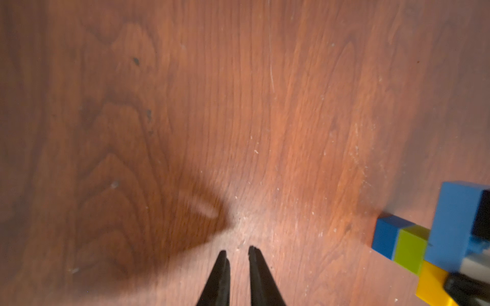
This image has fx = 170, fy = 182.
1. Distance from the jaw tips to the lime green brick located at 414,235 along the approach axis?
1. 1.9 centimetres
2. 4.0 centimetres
2
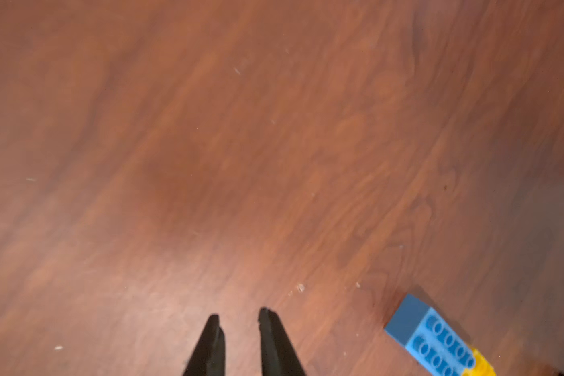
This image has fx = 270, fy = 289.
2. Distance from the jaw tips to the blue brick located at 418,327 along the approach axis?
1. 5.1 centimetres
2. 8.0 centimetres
1
